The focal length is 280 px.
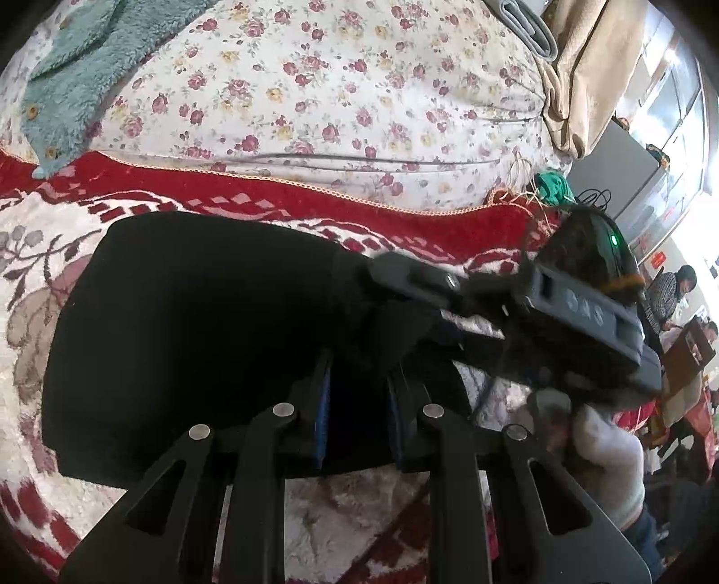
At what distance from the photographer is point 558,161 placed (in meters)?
0.547

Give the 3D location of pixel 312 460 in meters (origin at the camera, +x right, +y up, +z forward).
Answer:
(-0.012, -0.047, 0.067)

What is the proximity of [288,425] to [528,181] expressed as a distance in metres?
0.708

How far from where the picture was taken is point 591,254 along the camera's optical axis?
0.115m

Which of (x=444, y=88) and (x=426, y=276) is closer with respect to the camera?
(x=426, y=276)

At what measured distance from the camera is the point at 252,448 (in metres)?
0.063

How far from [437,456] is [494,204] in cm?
53.3

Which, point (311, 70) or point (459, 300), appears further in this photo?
point (311, 70)

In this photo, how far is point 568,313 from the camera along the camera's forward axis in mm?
77

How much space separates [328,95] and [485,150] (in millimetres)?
331

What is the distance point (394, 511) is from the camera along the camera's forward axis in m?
0.139

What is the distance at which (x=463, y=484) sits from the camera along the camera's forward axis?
0.051 meters

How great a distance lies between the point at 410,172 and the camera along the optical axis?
428 millimetres

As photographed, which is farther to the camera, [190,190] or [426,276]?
[190,190]

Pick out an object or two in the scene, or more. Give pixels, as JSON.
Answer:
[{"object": "red-and-white blanket", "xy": [55, 251]}]

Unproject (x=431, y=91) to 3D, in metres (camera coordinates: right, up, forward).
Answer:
(0.143, 0.384, 0.407)

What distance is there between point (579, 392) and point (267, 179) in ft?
1.367

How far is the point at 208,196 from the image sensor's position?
10.80 inches
